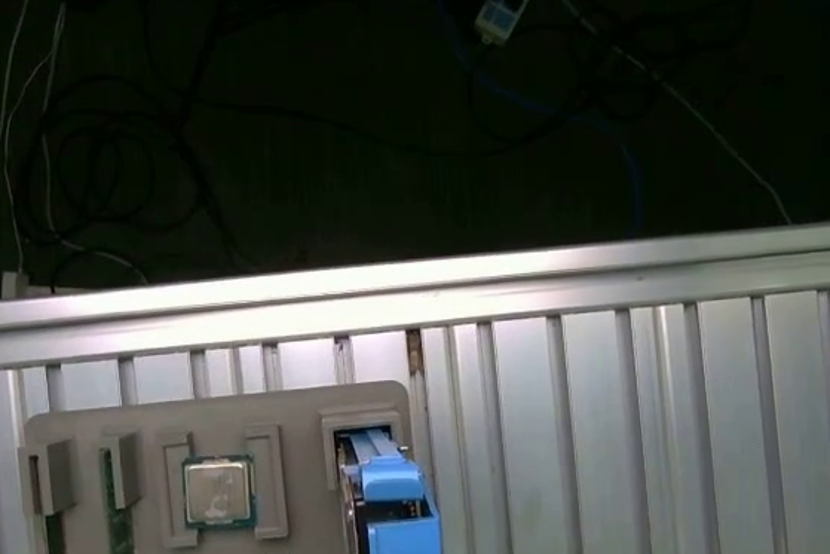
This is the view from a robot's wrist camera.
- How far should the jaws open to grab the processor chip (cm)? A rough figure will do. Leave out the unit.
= 3
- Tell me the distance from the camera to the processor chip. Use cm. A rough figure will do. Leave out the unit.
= 30
